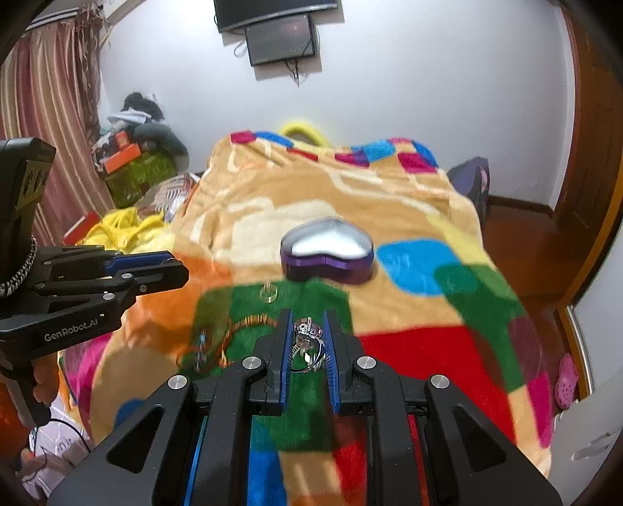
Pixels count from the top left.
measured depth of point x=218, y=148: 74.5 centimeters
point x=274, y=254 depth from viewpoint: 30.0 centimeters
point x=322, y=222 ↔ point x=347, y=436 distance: 23.9 centimeters
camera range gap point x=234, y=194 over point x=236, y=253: 13.4 centimeters
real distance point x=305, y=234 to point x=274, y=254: 4.7 centimeters
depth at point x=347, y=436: 12.7 centimeters
